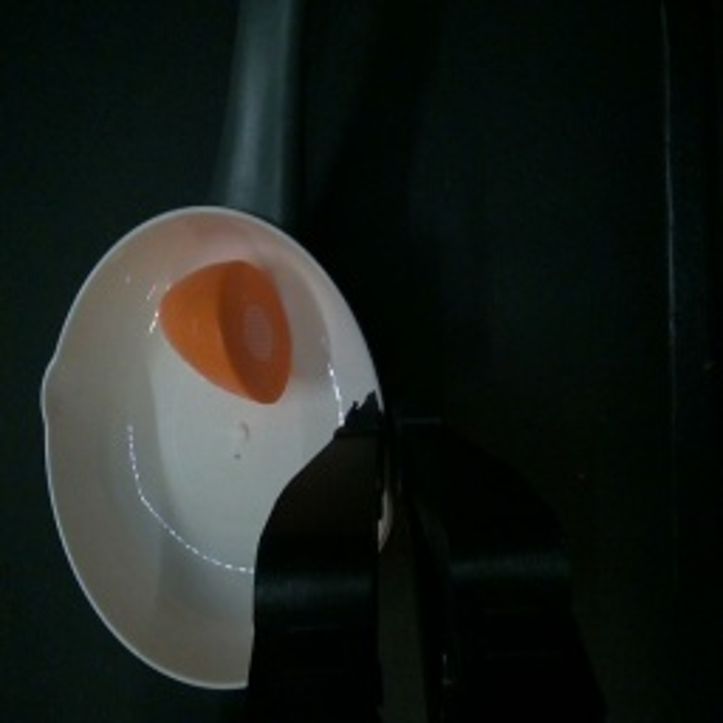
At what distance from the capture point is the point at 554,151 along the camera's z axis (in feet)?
0.526

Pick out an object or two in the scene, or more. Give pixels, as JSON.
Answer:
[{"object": "pan", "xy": [201, 456]}]

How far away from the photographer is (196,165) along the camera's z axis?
18.9 centimetres

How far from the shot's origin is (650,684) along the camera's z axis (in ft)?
0.533
